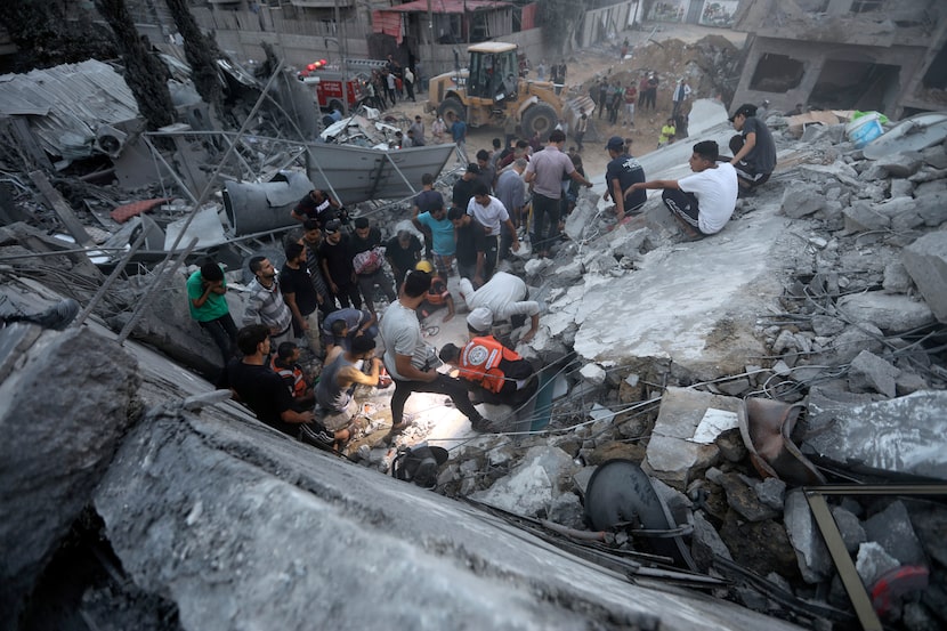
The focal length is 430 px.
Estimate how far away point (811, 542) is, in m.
1.772
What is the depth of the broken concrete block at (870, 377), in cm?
227.9
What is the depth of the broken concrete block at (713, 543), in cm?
190.6
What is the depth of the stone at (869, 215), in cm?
353.1
